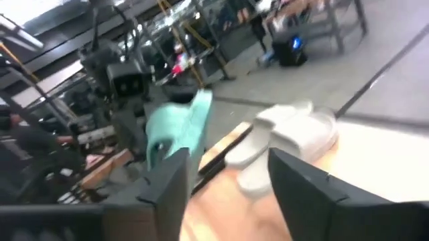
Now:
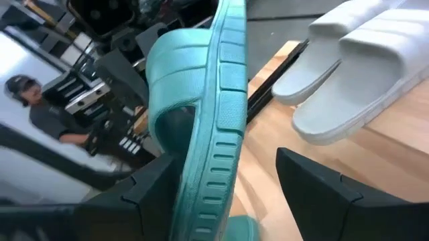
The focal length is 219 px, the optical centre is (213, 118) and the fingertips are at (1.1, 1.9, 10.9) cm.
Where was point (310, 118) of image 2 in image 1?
[248, 180]
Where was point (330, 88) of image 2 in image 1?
[262, 161]
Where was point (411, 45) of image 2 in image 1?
[304, 142]
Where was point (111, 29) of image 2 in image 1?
[128, 96]
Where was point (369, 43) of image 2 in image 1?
[284, 137]
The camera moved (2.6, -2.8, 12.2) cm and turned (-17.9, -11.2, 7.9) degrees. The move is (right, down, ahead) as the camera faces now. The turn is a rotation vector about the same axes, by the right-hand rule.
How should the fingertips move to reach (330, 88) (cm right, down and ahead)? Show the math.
Same point in image 1: (262, 161)
Lens distortion: small
Without the rotation = (262, 161) rotated by (17.9, 11.2, -7.9) degrees = (310, 82)
Parallax in x = 310 - 330 = -20 px
Pixels from centre = 310 - 213 = 97 px
Depth = (focal length * move right - pixels from centre * move ahead) / parallax = (219 * 2.6 - 97 * 12.2) / (-20) = (569.4 - 1183.4) / (-20) = -614 / (-20) = 30.7 cm
Right of the camera: about 16.6 cm
Down from the camera: about -4.3 cm
From the fingertips = (right, down, depth) - fingertips = (16.6, -4.3, 30.7) - (1.1, 1.9, 10.9) = (15.5, -6.2, 19.8) cm
Is that point where the fingertips would close? no
